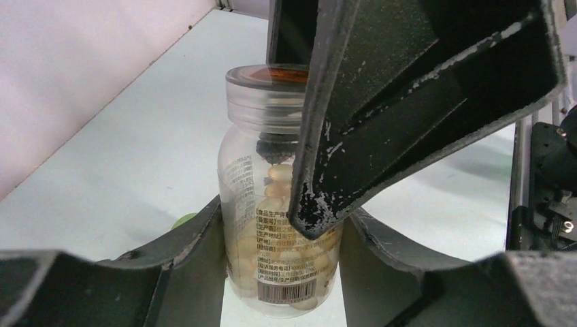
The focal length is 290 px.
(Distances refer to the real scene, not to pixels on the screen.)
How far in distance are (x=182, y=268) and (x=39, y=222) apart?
1.671 ft

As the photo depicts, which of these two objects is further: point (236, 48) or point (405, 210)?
point (236, 48)

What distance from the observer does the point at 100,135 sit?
526 millimetres

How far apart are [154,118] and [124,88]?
12.9 cm

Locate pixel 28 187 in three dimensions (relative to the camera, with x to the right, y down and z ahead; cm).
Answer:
(-42.4, 3.9, 46.9)

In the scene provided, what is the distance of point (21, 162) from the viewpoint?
1.558 feet

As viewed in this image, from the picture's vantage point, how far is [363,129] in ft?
0.25

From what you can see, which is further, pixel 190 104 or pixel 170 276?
pixel 190 104

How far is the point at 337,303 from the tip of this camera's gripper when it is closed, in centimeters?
25.5

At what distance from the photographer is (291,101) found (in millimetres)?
94

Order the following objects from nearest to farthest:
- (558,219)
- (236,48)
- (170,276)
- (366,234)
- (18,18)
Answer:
(170,276) < (366,234) < (558,219) < (18,18) < (236,48)

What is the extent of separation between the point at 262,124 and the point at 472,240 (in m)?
0.40

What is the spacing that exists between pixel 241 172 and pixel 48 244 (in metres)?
0.46

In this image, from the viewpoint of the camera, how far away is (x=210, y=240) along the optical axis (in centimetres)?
9.4

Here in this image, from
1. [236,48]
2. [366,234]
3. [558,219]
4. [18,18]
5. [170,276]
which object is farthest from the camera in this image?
[236,48]

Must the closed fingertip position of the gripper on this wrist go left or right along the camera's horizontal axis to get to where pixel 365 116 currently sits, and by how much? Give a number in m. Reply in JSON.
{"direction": "right", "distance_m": 0.021}

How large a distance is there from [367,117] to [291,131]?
0.03 metres

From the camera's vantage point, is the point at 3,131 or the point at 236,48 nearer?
the point at 3,131

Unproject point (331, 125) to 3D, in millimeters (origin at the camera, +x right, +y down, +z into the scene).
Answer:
(11, -10, 76)

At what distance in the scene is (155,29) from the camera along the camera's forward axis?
24.87 inches

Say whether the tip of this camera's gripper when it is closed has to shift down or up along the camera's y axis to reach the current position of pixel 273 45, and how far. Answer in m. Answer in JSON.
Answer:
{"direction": "up", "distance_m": 0.067}

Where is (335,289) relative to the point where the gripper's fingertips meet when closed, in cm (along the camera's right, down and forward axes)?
(5.6, 13.6, 21.0)

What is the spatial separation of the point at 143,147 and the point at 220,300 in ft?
1.53

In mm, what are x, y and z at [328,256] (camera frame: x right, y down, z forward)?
(14, 35, 109)

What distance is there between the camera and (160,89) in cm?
58.8

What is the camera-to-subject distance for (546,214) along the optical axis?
0.38 m

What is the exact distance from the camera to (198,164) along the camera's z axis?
0.48 metres
